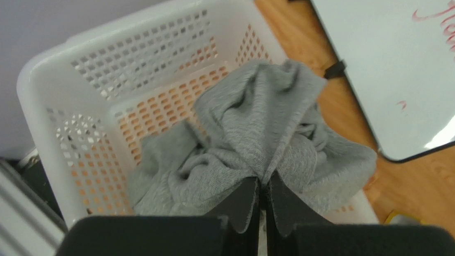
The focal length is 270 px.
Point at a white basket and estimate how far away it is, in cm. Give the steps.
Pixel: (47, 90)
Endpoints: (37, 150), (284, 53)
Span in pixels = √((284 - 37)² + (150 - 53)²) = 265 px
Real span ≈ 26.9 cm
Depth = focal length · real span / span in pixels = 270 · 26.9 / 265 = 27.4 cm
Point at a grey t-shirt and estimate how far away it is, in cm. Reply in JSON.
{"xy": [264, 128], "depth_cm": 14.0}
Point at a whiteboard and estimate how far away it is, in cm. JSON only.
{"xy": [419, 59], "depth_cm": 35.4}
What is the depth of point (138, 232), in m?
0.033
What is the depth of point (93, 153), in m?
0.306
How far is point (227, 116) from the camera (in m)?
0.148
